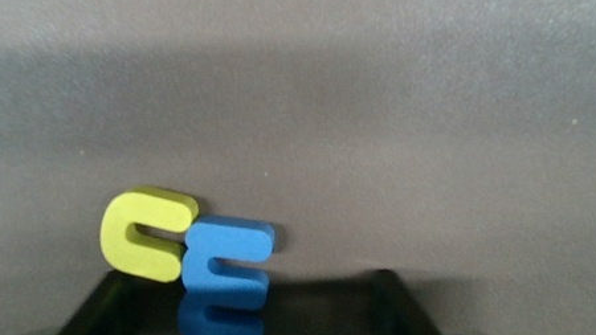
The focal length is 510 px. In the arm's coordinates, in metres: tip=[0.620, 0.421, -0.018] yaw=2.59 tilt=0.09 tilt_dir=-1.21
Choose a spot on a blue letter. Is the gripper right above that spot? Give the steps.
Blue letter: pixel (224, 284)
Spot straight below the gripper: (255, 281)
Offset right in the picture ≈ -0.006 m
Offset up in the picture ≈ 0.008 m
Picture right, in the arm's axes = (cos(yaw), sin(yaw)) = (cos(2.59), sin(2.59)) = (-0.852, 0.524)
Picture up, in the arm's axes = (-sin(yaw), cos(yaw)) = (-0.524, -0.852)
Move = offset right × picture right + offset up × picture up = -0.006 × (-0.852, 0.524) + 0.008 × (-0.524, -0.852) = (0.001, -0.010) m
Target = tip + move = (0.620, 0.421) + (0.001, -0.010) = (0.621, 0.411) m
Distance to move = √(0.001² + (-0.010)²) = 0.010 m
Lined up (within 0.02 m)? 0.010 < 0.02, so yes
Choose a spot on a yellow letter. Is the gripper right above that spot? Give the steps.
Yellow letter: pixel (145, 233)
Spot straight below the gripper: (255, 281)
Offset right in the picture ≈ -0.030 m
Offset up in the picture ≈ 0.020 m
Picture right, in the arm's axes = (cos(yaw), sin(yaw)) = (cos(2.59), sin(2.59)) = (-0.852, 0.524)
Picture up, in the arm's axes = (-sin(yaw), cos(yaw)) = (-0.524, -0.852)
Move = offset right × picture right + offset up × picture up = -0.030 × (-0.852, 0.524) + 0.020 × (-0.524, -0.852) = (0.015, -0.033) m
Target = tip + move = (0.620, 0.421) + (0.015, -0.033) = (0.635, 0.388) m
Distance to move = √(0.015² + (-0.033)²) = 0.036 m
Lined up (within 0.02 m)? 0.036 ≥ 0.02, so no
